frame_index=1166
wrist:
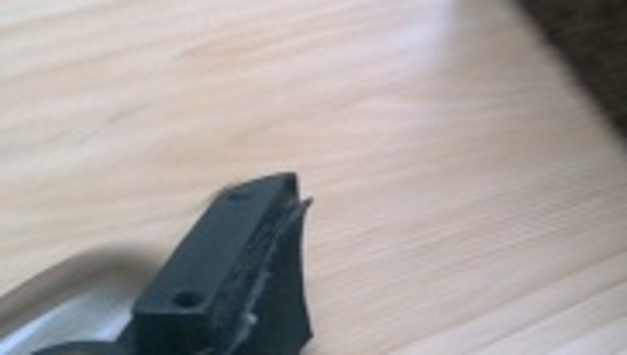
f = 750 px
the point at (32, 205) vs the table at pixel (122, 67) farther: table at pixel (122, 67)
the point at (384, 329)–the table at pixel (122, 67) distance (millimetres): 162
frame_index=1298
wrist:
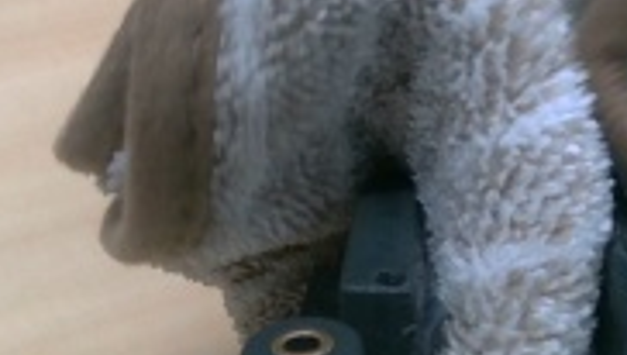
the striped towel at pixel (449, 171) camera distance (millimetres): 85
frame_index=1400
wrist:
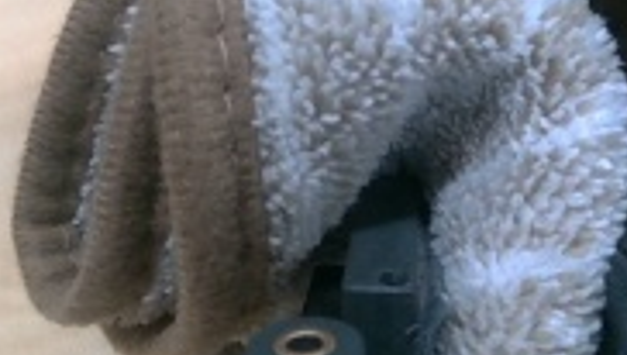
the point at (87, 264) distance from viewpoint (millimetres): 100
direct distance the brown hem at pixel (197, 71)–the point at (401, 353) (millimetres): 36
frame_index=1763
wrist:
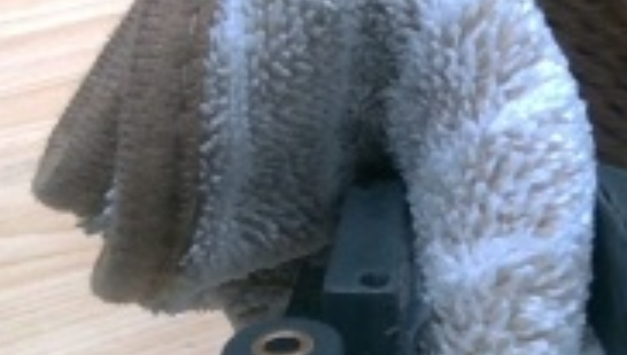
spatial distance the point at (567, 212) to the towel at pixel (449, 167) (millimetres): 15
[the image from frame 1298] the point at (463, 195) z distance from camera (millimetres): 83
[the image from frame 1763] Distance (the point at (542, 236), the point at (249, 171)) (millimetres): 37
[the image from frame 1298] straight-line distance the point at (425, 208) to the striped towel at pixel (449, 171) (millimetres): 7
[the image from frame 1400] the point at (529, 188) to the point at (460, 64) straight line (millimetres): 15
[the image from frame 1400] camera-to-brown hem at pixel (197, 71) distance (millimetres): 81
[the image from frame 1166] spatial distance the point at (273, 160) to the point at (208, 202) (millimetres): 29
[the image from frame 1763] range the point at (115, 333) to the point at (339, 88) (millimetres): 172
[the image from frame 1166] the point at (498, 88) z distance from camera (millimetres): 304
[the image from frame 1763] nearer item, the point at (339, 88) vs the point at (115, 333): point at (339, 88)
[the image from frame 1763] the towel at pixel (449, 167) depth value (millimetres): 88
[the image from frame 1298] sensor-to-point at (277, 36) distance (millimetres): 84
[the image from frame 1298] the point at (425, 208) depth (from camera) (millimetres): 89
